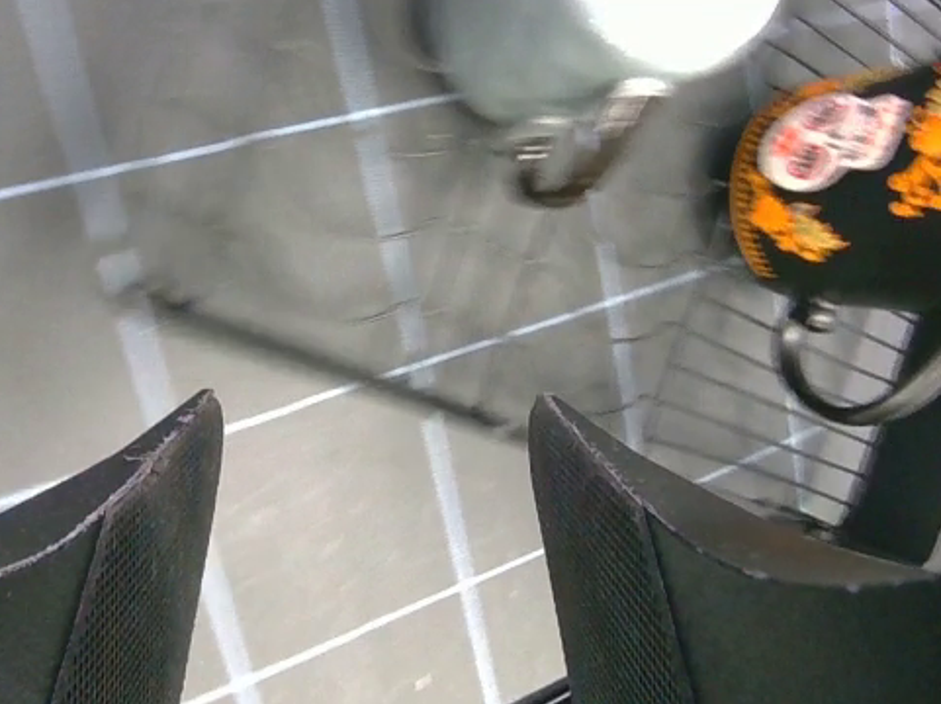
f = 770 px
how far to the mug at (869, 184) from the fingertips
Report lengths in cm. 24.6 cm
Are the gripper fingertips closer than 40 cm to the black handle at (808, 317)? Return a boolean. true
